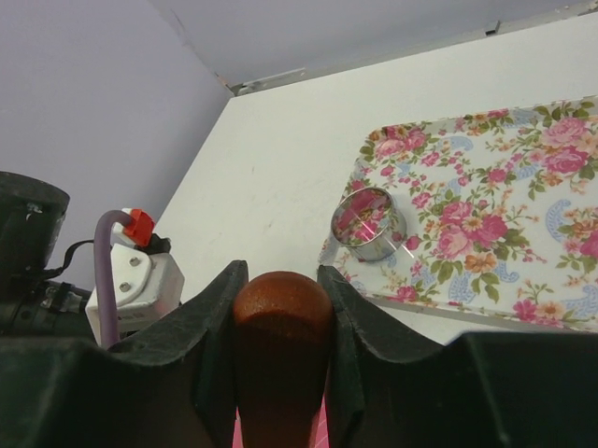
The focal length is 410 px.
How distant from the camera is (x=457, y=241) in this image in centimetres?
36.8

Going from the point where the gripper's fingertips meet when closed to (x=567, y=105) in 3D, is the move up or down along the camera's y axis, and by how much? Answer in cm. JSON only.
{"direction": "up", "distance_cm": 12.4}

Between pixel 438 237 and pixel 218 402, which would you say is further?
pixel 438 237

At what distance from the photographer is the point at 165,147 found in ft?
2.57

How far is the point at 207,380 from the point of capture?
0.222 feet

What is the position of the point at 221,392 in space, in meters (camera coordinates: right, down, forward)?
(-0.016, 0.034, 0.082)

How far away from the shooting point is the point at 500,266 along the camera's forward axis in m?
0.33

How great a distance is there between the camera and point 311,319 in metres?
0.10

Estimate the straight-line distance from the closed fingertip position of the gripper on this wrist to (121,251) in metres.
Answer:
0.14

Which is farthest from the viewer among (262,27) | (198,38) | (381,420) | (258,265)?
(198,38)

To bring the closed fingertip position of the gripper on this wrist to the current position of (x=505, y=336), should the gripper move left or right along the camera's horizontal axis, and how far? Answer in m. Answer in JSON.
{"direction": "right", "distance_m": 0.024}

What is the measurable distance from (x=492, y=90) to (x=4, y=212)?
1.518ft

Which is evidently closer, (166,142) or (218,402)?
(218,402)

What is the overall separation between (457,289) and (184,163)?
0.62 meters

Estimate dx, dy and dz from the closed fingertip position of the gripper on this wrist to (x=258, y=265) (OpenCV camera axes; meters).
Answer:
(-0.045, 0.034, 0.361)

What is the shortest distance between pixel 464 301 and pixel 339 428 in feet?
0.95

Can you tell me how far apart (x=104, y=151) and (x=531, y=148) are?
0.64 meters

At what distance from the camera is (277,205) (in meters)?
0.56

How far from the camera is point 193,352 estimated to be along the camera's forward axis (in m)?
0.07

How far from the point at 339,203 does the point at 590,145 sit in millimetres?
238

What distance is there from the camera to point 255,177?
62.2cm

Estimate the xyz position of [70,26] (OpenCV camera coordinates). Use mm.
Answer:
(-370, -320, 641)

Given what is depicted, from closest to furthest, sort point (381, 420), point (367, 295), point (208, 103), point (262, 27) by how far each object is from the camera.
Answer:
point (381, 420)
point (367, 295)
point (262, 27)
point (208, 103)

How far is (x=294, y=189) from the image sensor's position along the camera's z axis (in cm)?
55.0

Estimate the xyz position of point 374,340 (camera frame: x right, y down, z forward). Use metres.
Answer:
(0.014, 0.022, 0.078)

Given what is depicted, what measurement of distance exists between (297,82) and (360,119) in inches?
7.96

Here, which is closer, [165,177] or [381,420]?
[381,420]
